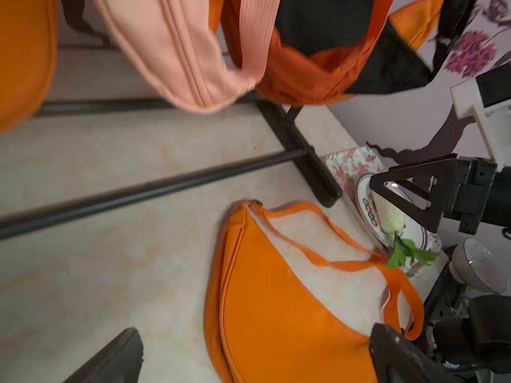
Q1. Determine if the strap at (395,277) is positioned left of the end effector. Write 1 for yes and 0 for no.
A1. 0

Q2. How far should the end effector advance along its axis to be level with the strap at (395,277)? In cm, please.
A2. approx. 28.2 centimetres

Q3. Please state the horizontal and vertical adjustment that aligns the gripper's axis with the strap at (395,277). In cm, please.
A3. 26.5 centimetres to the right, 22.4 centimetres down

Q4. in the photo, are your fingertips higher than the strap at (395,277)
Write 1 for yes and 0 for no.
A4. 0

